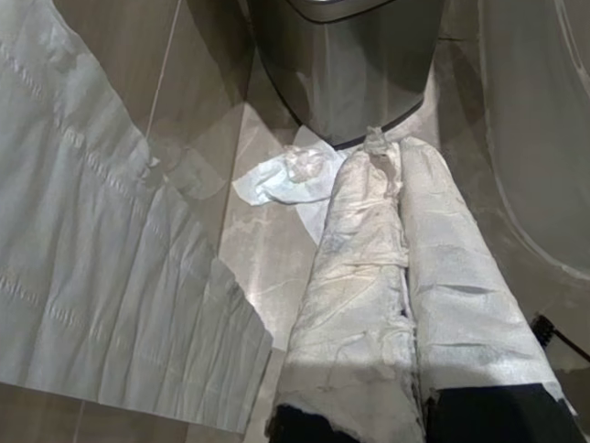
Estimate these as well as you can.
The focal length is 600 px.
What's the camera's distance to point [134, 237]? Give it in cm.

26.0 centimeters

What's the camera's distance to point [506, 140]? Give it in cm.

74.4 centimeters

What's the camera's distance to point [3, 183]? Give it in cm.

16.7 centimeters

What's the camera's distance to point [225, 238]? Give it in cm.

78.2 centimeters

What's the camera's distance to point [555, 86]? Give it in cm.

59.0 centimeters

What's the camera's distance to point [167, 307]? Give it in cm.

31.5 centimeters

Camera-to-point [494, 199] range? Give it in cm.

77.7 centimeters

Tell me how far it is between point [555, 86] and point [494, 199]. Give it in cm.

21.6 centimeters

